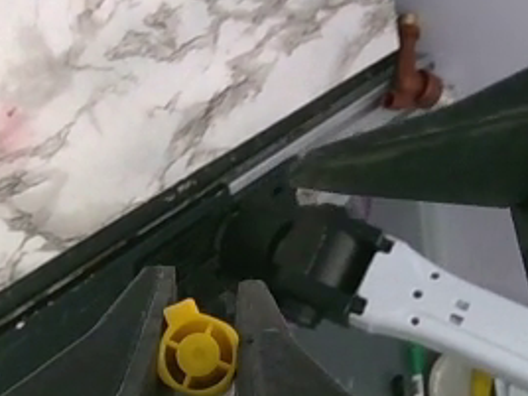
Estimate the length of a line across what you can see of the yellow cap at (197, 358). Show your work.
Physical span ≈ 1.2 cm
Endpoints: (192, 395), (204, 313)
Span in the image = √((204 − 192)² + (395 − 313)²) = 83 px
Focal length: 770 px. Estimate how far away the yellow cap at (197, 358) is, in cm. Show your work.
Distance = focal length × physical span ÷ span in the image = 770 × 1.2 ÷ 83 = 11.1 cm
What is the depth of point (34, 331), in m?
0.54
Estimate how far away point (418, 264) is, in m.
0.53
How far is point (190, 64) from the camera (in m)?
0.59
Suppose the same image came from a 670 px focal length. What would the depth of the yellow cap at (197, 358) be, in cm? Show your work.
Distance = focal length × physical span ÷ span in the image = 670 × 1.2 ÷ 83 = 9.7 cm
